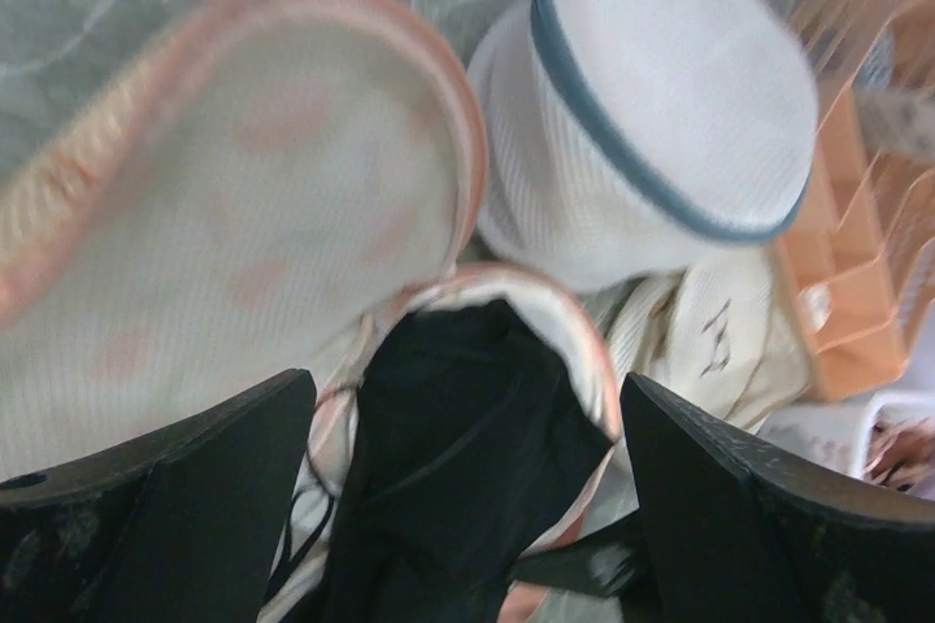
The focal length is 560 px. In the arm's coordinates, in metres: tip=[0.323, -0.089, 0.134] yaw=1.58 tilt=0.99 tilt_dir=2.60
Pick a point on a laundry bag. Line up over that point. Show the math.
Laundry bag: pixel (648, 96)
Going straight down, the gripper lands at: (295, 330)
Offset right in the picture: about 0.117 m
Offset up in the picture: about 0.101 m
Picture right, in the arm's axes = (cos(yaw), sin(yaw)) = (cos(1.58), sin(1.58)) = (-0.009, 1.000)
Picture up, in the arm's axes = (-sin(yaw), cos(yaw)) = (-1.000, -0.009)
Move = offset right * picture right + offset up * picture up = 0.117 * (-0.009, 1.000) + 0.101 * (-1.000, -0.009) = (-0.102, 0.116) m
New position = tip + move = (0.323, -0.089) + (-0.102, 0.116) = (0.221, 0.027) m
Distance to move = sqrt((-0.102)^2 + 0.116^2) = 0.154 m
Lined up before moving (within 0.02 m)? 0.154 >= 0.02, so no
